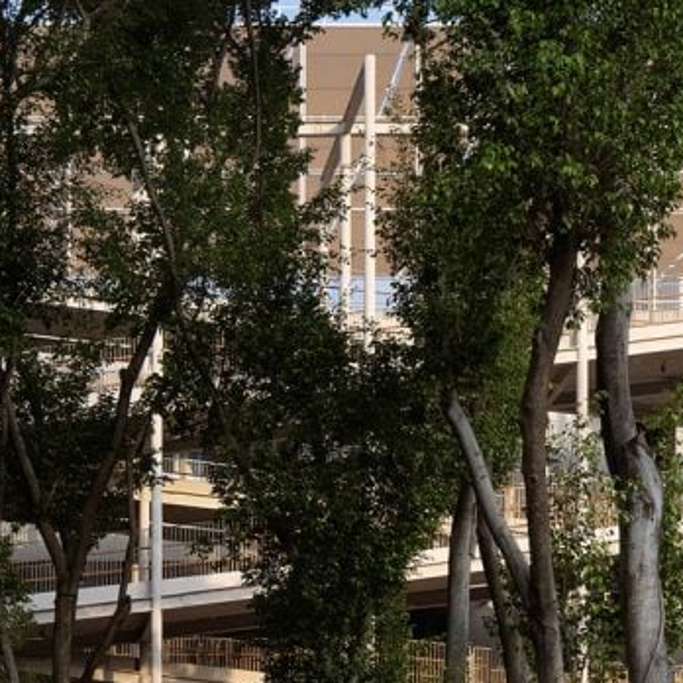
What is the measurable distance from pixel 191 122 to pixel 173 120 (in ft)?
1.34

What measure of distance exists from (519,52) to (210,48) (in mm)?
9515

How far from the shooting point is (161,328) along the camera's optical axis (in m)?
27.7

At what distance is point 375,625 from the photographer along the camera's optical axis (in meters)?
26.8

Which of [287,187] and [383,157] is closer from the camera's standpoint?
[287,187]

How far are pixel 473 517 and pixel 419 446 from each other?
37.2 inches

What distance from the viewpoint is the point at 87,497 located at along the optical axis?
27666mm

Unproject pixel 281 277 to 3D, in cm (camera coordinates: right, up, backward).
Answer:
(-65, 69, -2655)

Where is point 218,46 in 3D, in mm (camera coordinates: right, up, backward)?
(-1360, 3253, -27129)

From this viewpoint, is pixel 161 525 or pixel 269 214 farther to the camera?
pixel 161 525

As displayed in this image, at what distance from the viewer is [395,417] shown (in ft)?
84.6

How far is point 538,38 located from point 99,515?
12.6m

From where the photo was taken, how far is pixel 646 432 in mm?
18759

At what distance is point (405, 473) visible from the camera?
1029 inches

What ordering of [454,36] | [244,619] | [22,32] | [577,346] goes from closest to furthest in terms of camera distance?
[454,36], [22,32], [577,346], [244,619]

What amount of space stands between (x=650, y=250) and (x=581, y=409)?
18.6 m

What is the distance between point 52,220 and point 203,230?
337 centimetres

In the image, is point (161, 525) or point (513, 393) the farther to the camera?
point (161, 525)

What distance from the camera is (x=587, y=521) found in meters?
23.6

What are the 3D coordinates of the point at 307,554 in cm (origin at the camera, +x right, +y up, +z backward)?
(-37, -230, -2635)

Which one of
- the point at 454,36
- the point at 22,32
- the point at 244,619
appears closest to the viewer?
the point at 454,36

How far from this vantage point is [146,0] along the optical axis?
25.5 meters

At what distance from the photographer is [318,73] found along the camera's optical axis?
49.9m
